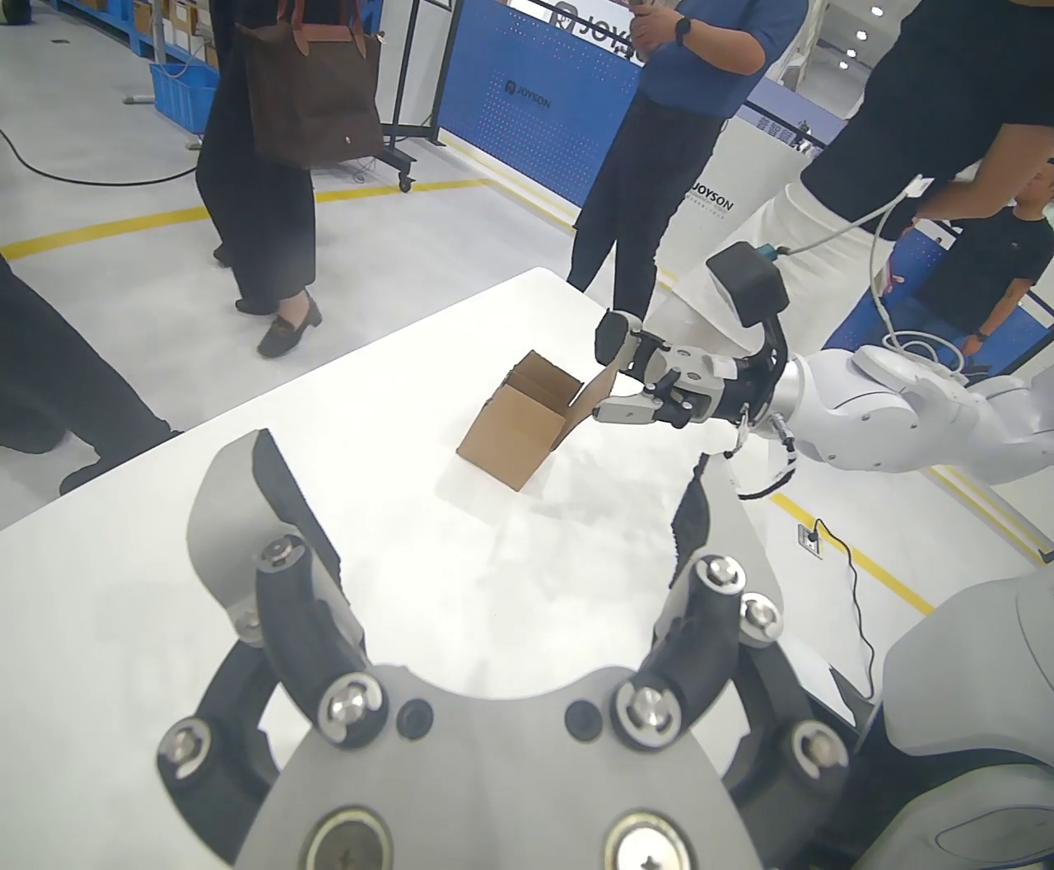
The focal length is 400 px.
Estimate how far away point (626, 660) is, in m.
0.36
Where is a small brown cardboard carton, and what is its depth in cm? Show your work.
Position in the image: (539, 412)
Endpoints: (504, 380), (566, 435)
Apparent size = √((566 − 504)² + (435 − 380)²) = 83 px
True size ≈ 7.8 cm
Depth = focal length × true size / apparent size = 400 × 7.8 / 83 = 37.6 cm
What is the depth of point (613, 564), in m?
0.43
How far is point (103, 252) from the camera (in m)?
1.25
